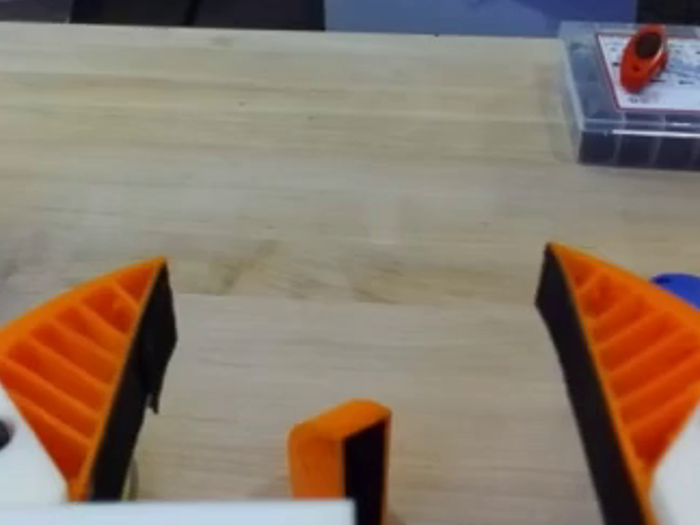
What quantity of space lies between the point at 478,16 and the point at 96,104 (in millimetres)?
1095

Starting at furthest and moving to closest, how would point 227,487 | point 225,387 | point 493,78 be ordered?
1. point 493,78
2. point 225,387
3. point 227,487

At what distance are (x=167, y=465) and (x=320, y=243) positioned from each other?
15.3 centimetres

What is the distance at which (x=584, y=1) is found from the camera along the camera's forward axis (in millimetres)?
1486

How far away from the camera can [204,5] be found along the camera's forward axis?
5.049 feet

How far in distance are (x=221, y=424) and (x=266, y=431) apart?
2.0cm

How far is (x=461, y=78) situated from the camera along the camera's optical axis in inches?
22.66

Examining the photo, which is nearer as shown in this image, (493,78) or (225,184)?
(225,184)

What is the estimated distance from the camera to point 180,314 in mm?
398

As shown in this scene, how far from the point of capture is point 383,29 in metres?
1.50

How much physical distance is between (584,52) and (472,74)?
0.09 metres

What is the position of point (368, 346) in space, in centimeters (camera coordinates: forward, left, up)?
(38.2, -0.9, -4.0)

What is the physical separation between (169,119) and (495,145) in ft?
0.72

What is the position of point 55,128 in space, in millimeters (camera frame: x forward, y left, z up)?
(529, 199, 91)

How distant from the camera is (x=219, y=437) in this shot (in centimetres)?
34.4

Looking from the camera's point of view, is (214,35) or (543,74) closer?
(543,74)

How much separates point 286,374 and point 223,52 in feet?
1.09

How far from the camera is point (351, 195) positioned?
0.47m

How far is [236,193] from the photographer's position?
473 mm

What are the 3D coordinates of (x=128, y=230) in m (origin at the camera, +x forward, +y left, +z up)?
(0.447, 0.125, 0.019)

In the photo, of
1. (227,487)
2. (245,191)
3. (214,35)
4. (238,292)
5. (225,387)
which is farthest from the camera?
(214,35)

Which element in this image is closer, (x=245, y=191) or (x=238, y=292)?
(x=238, y=292)

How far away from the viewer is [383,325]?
1.288 feet
